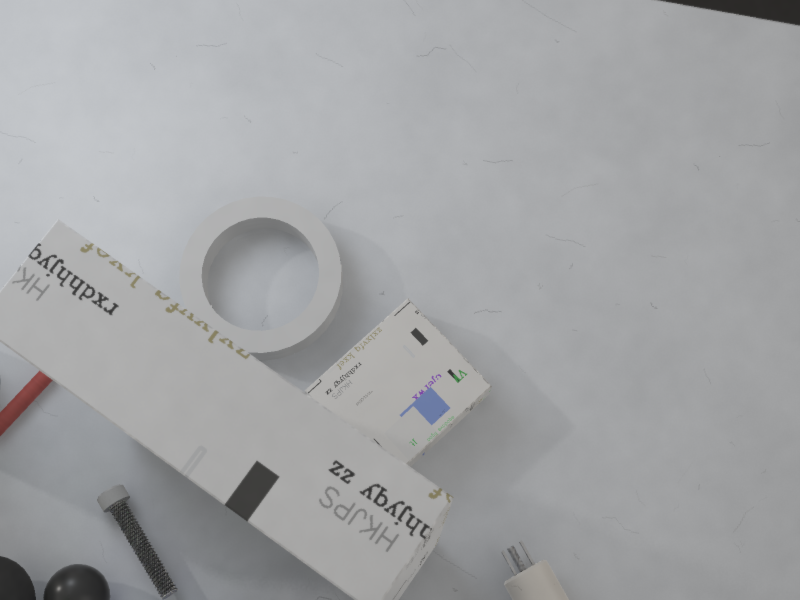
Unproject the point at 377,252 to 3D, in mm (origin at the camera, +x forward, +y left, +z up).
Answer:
(857, 15, 32)

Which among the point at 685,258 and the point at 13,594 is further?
the point at 685,258

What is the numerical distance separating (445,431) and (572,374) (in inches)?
3.71

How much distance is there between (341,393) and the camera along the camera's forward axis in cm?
80.2

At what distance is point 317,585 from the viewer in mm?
804

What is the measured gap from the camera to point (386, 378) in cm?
80.4

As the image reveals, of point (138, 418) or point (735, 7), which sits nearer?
point (138, 418)

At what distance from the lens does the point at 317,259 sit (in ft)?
2.726

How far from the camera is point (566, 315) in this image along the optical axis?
0.845 metres

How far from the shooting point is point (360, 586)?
1.664 ft

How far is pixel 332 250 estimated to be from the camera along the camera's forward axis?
832mm

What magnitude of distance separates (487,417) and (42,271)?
36.6cm

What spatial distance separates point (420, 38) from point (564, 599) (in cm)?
39.2

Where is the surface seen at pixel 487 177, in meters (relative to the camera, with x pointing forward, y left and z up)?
(0.869, -0.059, 0.083)

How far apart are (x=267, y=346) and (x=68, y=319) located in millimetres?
288

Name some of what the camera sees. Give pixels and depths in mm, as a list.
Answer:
- box (402,385): 803 mm
- bolt (136,538): 797 mm

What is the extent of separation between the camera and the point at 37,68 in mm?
891

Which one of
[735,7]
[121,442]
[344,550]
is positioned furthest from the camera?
[735,7]
